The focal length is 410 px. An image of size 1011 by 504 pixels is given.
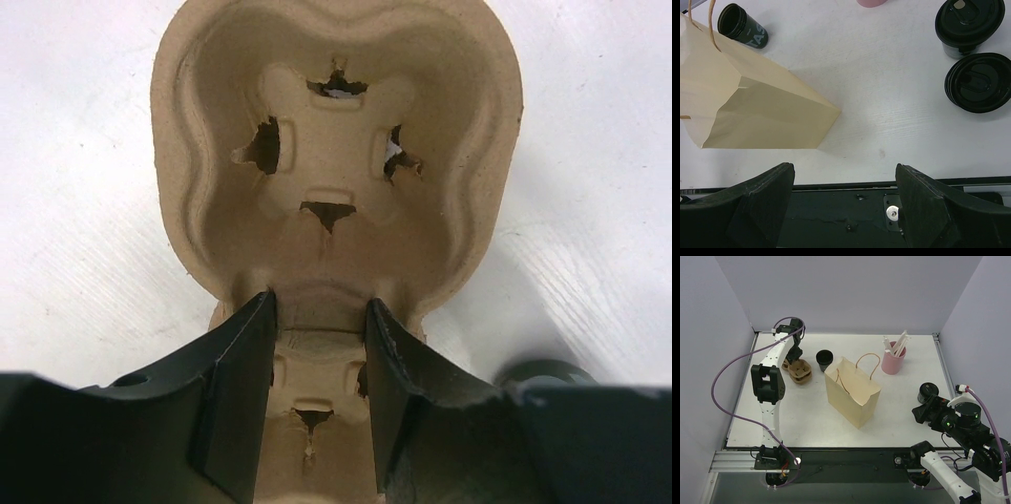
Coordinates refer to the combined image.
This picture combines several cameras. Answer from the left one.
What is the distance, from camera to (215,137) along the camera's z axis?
0.116 metres

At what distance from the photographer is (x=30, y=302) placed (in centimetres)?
27.2

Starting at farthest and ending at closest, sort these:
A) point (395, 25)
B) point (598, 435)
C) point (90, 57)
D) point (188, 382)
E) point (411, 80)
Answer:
point (90, 57)
point (411, 80)
point (395, 25)
point (188, 382)
point (598, 435)

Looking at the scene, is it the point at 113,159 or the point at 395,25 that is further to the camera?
the point at 113,159

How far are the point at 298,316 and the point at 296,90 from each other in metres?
0.073

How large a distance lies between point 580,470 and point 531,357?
10.00 inches

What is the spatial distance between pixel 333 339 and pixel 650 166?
0.190 m

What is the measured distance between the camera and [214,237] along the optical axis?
0.127 metres

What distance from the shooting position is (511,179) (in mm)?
216

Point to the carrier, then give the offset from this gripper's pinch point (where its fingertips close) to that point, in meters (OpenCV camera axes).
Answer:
[336, 189], offset (0.006, -0.040, -0.009)

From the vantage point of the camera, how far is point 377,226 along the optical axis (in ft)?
0.470

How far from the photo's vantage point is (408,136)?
0.134m

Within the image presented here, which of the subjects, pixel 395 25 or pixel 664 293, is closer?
pixel 395 25

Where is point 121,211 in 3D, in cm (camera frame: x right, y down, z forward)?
(-12.5, -2.7, 24.2)

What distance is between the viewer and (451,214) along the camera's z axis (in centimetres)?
12.3

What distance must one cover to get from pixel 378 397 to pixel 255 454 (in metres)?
0.040

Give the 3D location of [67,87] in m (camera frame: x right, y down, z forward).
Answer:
(-0.142, -0.091, 0.217)

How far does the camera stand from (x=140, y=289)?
0.859 ft
